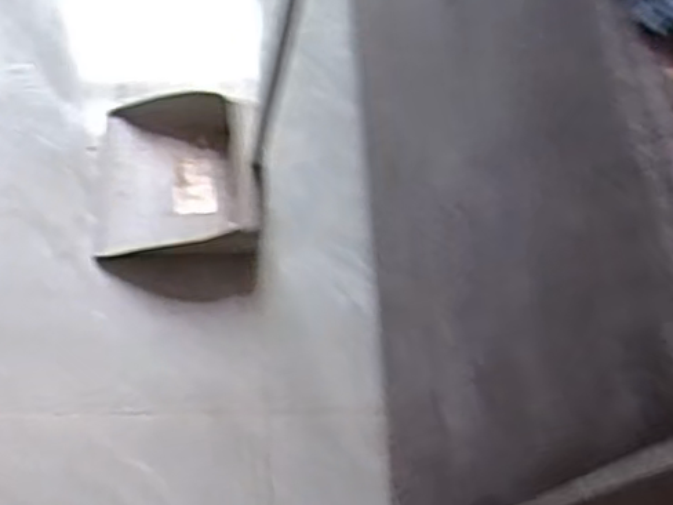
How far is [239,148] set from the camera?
1.302 m

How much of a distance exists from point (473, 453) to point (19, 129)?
34.15 inches

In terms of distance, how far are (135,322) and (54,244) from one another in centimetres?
17.4

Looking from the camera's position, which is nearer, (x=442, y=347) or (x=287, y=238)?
(x=442, y=347)

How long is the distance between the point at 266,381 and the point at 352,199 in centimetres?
35.4

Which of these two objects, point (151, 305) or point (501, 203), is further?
point (151, 305)

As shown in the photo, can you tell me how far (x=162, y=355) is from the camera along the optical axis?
1229mm

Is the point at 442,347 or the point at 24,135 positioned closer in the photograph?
the point at 442,347

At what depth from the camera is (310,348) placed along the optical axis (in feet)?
4.178

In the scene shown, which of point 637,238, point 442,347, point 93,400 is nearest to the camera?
point 637,238

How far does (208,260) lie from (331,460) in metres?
0.322

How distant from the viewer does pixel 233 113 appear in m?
1.313

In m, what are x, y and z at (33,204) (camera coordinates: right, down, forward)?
(-0.456, -0.069, 1.293)

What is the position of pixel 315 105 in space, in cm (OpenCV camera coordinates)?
(-3.4, -23.4, 141.1)

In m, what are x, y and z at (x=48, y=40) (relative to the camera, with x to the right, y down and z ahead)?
(-0.479, -0.352, 1.410)

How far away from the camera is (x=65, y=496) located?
1146mm

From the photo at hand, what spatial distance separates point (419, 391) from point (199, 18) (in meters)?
0.775

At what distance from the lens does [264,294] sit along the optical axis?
129.6 cm

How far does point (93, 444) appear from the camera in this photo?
3.840 feet

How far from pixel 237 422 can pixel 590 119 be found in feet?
2.357

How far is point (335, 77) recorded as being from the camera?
146.0 cm

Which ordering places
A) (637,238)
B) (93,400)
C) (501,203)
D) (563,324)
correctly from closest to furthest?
(637,238) → (563,324) → (501,203) → (93,400)

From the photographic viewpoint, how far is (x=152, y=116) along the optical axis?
1.727 meters
